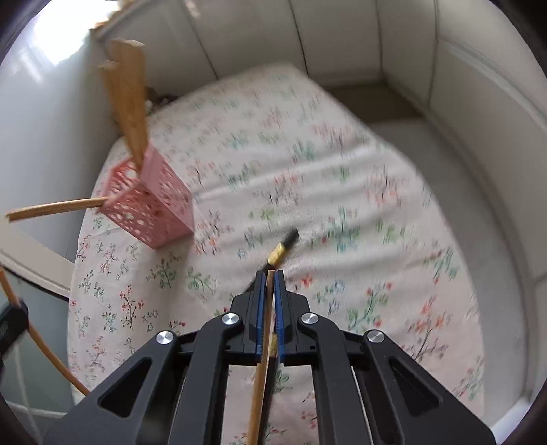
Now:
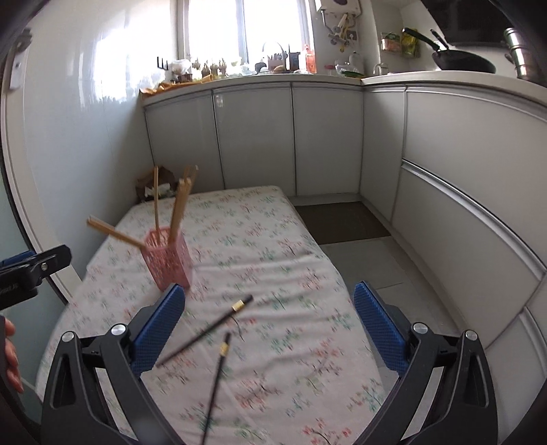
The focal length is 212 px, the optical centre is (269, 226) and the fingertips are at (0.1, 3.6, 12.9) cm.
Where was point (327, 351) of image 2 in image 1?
[431, 320]
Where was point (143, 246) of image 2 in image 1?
[97, 202]
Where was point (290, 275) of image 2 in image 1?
[348, 182]
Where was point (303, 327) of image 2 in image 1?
[392, 281]
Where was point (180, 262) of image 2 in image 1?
[161, 202]
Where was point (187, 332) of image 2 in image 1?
[203, 315]
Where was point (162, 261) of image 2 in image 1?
[137, 209]
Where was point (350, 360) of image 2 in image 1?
[459, 331]
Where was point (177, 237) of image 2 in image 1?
[145, 163]
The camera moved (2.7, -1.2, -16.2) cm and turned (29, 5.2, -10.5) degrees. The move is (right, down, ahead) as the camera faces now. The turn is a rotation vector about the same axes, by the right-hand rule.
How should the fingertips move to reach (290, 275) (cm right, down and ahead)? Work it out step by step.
Match in image 1: (348, 182)
Lens distortion: too large to triangulate
Depth ≈ 37.3 cm
Right of the camera = (x − centre x) × depth ÷ focal length = (290 − 269) × 37.3 ÷ 212 = 3.7 cm
Down from the camera = (y − centre y) × depth ÷ focal length = (275 − 226) × 37.3 ÷ 212 = 8.6 cm
From the fingertips = (right, down, depth) − fingertips = (3.7, 8.6, 37.3) − (0.1, 3.6, 12.9) = (3.6, 5.0, 24.4) cm
If I closed now, would that point be between the fingertips? no
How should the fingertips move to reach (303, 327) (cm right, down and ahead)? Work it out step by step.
Match in image 1: (392, 281)
Lens distortion: noticeable, but triangulation still works here
Corrected for the turn = (392, 281) rotated by (-29, -5.2, 10.5) degrees = (379, 450)
Shift in y = 450 − 327 = 123 px
Pixels from centre = 450 − 226 = 224 px
Depth = (focal length × move down − pixels from centre × move ahead) ÷ shift = (212 × (-1.2) − 224 × (-16.2)) ÷ 123 = (-254.4 − (-3628.8)) ÷ 123 = 3374.4 ÷ 123 = 27.4 cm
Right of the camera ≈ 4.9 cm
Down from the camera ≈ 14.3 cm
From the fingertips = (right, down, depth) − fingertips = (4.9, 14.3, 27.4) − (0.1, 3.6, 12.9) = (4.8, 10.7, 14.5) cm
If I closed now, would that point be between the fingertips? no
